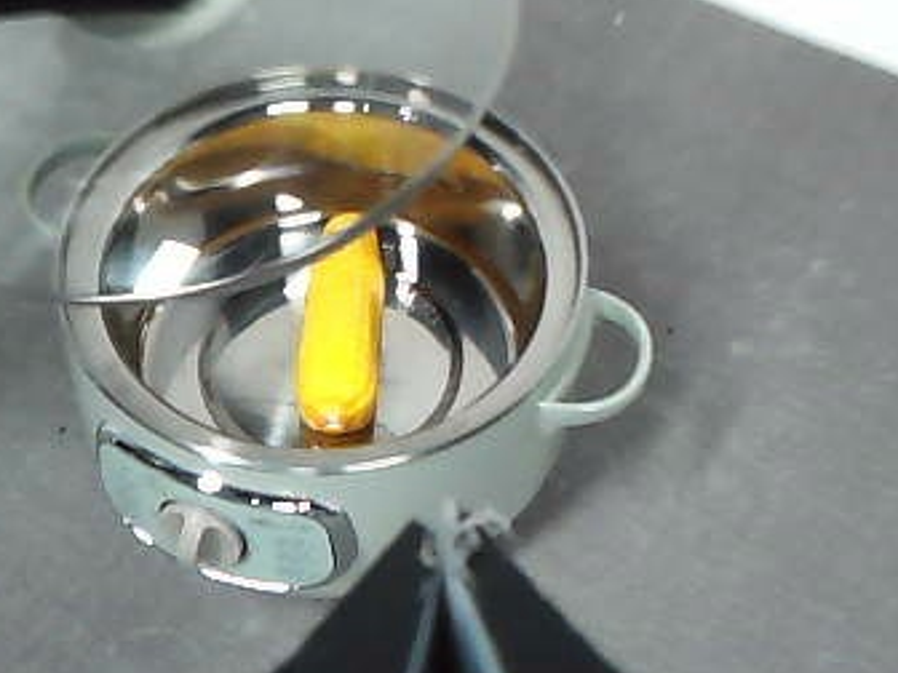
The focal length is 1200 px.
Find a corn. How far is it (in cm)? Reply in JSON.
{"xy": [346, 337], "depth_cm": 56.1}
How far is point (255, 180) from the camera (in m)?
0.61
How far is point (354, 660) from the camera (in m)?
0.10
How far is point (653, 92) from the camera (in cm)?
80.7
